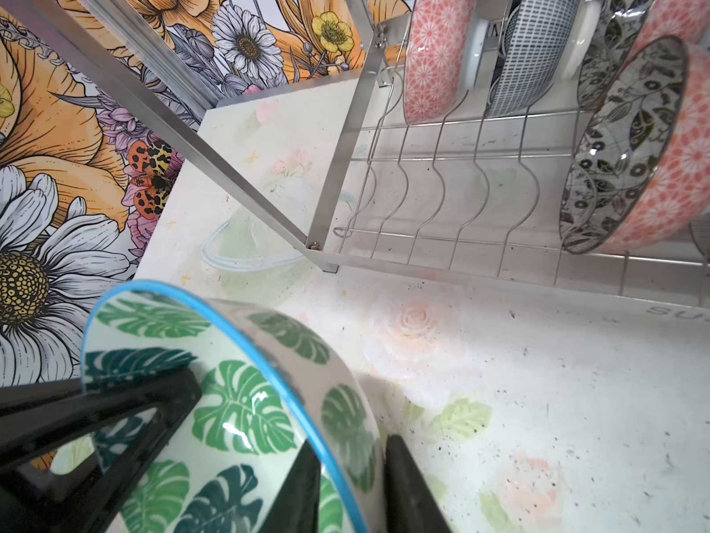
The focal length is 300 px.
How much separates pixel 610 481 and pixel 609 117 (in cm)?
24.1

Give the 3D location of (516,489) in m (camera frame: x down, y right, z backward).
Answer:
(0.159, 0.123, -0.220)

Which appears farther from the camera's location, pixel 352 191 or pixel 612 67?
pixel 352 191

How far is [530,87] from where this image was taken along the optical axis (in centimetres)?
24.5

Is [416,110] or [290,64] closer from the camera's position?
[416,110]

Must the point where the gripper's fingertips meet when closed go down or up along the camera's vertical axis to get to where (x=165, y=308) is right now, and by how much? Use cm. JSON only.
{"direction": "up", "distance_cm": 4.3}

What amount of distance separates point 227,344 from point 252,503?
67 mm

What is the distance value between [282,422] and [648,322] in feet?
0.89

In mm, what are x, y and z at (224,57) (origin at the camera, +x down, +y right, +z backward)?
(-362, -242, -568)

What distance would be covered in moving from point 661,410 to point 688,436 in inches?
0.70

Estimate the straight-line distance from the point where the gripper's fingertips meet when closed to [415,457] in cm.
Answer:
19.9

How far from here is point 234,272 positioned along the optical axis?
43.8 cm

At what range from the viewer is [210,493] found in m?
0.12

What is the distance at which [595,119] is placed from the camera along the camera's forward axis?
23.2 centimetres

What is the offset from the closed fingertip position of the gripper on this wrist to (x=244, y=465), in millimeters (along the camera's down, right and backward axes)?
(29, -48, -38)

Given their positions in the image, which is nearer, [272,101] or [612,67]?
[612,67]

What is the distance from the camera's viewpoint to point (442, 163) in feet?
1.14

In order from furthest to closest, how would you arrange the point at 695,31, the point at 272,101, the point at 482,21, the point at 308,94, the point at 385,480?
the point at 272,101 > the point at 308,94 > the point at 482,21 > the point at 695,31 > the point at 385,480

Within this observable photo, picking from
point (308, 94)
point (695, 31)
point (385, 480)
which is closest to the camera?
point (385, 480)

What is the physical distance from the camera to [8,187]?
1.449 feet

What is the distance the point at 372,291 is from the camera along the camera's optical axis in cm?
32.8

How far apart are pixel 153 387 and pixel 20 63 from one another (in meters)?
0.62

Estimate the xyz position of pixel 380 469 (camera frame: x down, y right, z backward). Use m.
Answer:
(0.047, 0.006, -0.072)

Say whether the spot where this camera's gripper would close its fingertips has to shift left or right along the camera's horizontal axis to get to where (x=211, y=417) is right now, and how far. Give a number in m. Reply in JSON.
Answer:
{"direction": "left", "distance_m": 0.063}

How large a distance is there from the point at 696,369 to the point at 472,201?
204 mm

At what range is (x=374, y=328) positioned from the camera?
1.022ft

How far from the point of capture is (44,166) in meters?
0.47
